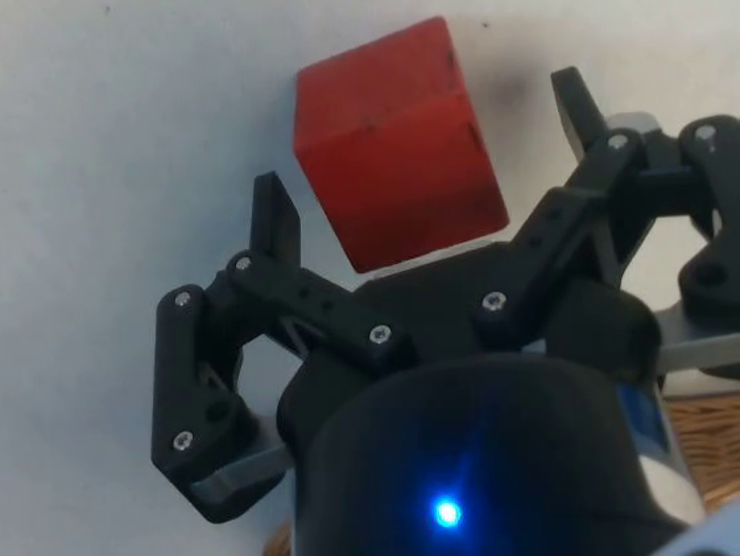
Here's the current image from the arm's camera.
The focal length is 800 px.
The span of the cube from edge to edge is 0.048 meters.
The length of the cube is about 0.067 meters.
From where the picture was taken, the cube is about 0.212 meters away.
